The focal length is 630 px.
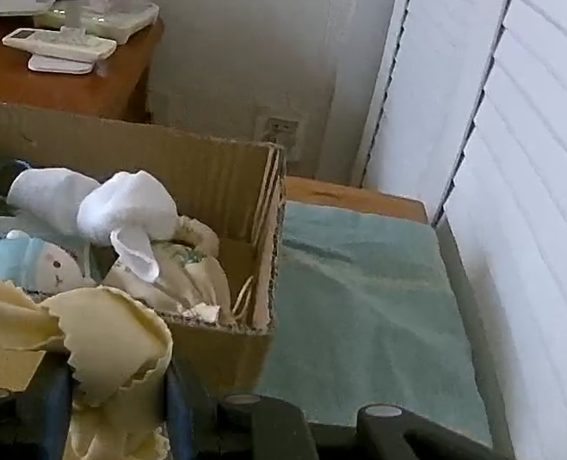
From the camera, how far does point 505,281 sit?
0.38 metres

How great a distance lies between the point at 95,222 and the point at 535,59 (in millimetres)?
279

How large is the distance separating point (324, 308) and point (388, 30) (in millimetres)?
663

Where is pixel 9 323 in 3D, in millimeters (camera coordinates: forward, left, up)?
(130, 59, -21)

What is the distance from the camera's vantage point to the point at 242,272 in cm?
35.8

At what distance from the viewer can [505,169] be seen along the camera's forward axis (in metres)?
0.40

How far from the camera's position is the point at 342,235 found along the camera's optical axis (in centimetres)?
42.0

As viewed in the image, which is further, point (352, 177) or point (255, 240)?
point (352, 177)

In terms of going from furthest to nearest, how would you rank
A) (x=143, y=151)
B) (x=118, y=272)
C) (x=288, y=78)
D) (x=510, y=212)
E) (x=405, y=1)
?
(x=288, y=78)
(x=405, y=1)
(x=510, y=212)
(x=143, y=151)
(x=118, y=272)

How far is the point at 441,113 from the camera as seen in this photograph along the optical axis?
64.4 cm

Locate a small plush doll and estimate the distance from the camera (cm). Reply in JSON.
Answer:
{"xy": [38, 263], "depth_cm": 26.0}

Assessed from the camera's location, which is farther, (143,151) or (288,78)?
(288,78)

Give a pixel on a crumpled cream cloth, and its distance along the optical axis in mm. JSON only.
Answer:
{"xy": [107, 328], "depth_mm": 130}

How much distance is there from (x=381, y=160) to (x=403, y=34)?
0.578 ft

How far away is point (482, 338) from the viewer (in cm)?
38.3

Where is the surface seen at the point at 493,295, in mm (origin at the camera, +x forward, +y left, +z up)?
(388, -133, -40)

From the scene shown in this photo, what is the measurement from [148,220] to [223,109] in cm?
74.6

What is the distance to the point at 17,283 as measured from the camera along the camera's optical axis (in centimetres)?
25.1

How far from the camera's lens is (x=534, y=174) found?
0.36 m
